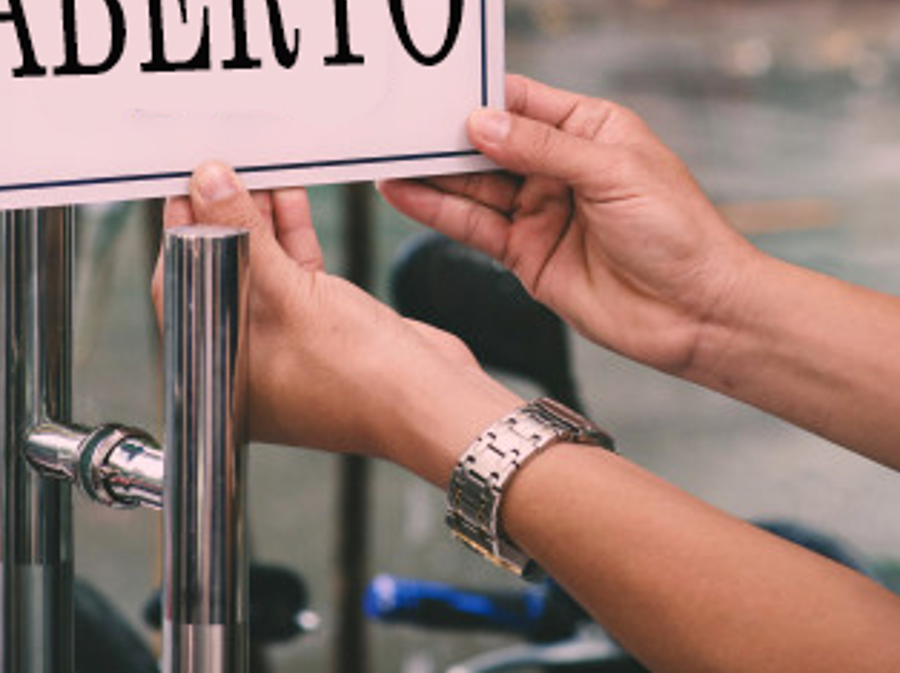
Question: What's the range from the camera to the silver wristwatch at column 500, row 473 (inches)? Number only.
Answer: 44.3

